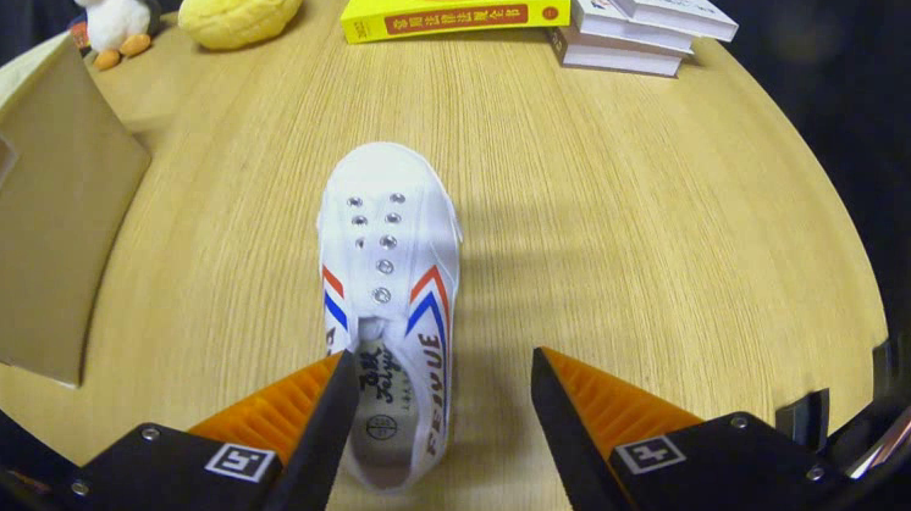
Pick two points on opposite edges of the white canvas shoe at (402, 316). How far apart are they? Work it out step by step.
Real size ≈ 6.4 cm
Edges: (324, 320), (454, 314)
Size in the image = sqrt((454 - 324)^2 + (320 - 314)^2) = 130 px
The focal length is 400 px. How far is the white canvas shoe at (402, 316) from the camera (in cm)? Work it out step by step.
Depth = focal length * real size / size in the image = 400 * 6.4 / 130 = 19.7 cm
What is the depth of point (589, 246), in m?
0.272
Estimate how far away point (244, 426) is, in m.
0.087
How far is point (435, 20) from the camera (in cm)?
40.5
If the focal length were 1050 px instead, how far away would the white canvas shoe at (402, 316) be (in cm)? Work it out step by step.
Depth = focal length * real size / size in the image = 1050 * 6.4 / 130 = 51.7 cm
